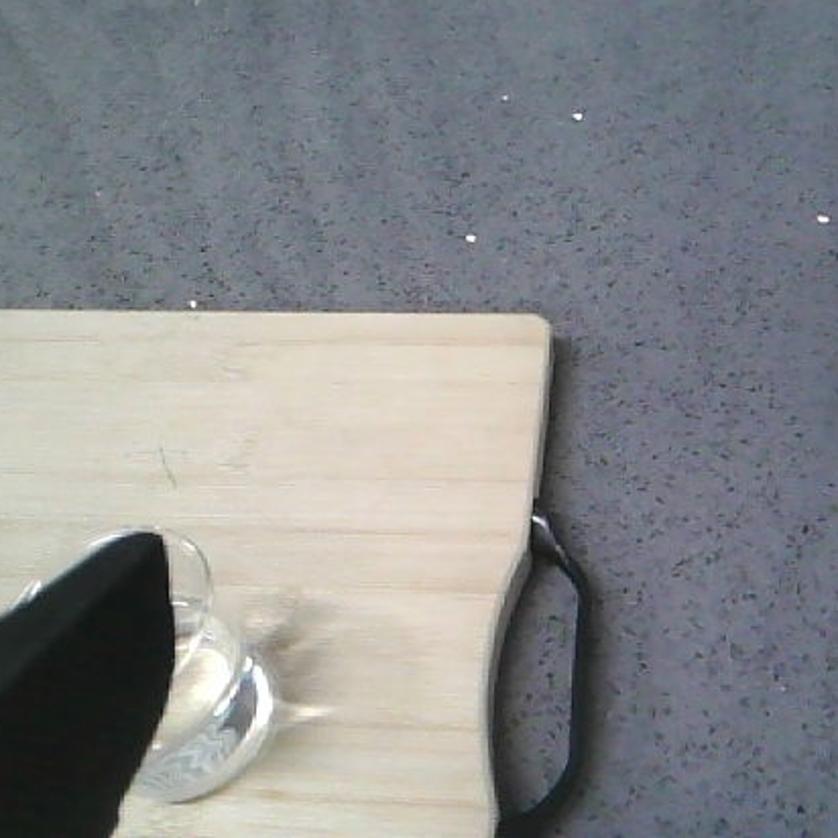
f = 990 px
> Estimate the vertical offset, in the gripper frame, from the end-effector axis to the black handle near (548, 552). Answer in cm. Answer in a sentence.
The gripper's vertical error to the black handle near (548, 552), expressed in its own frame, is 10.6 centimeters down.
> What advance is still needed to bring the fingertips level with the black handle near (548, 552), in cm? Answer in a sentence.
To be level with the black handle near (548, 552), the gripper must still advance 17.2 centimeters.
